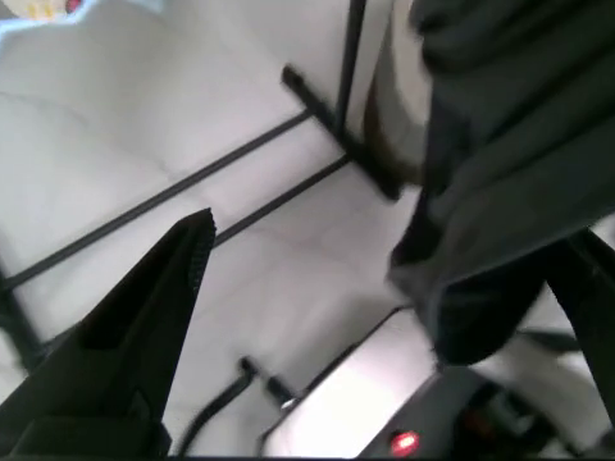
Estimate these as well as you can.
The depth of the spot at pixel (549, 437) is five hundred seventeen millimetres.
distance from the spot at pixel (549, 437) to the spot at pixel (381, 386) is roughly two hundred thirty-nine millimetres
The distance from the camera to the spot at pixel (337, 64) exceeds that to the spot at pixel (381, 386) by four hundred ninety-seven millimetres.
